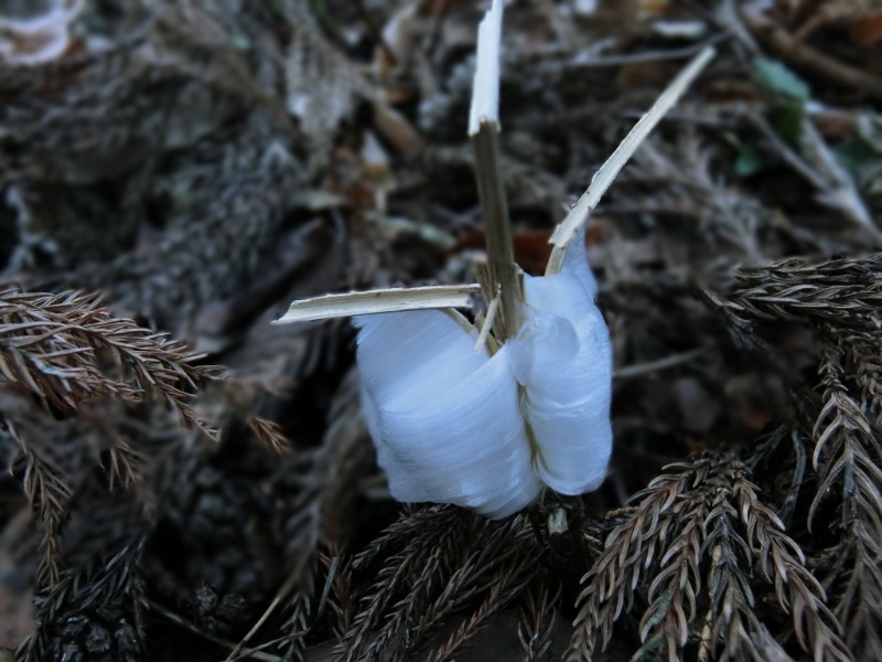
(1) Which would the camera see as farther away: the splintered stem seen at 621,159 or the green leaf seen at 781,78?
Solution: the green leaf
(2) The length of the white fibrous ice strand seen at 443,415 is what (cm)? No need to be exact.
Solution: 5 centimeters
(3) Looking at the picture, what's the actual width of the curled ice ribbon seen at 493,398 (cm)? No need to be exact.
Solution: 5 centimeters
(4) Would you mind estimating how wide the white fibrous ice strand seen at 443,415 is (cm)? No need to be exact.
Solution: 3 centimeters
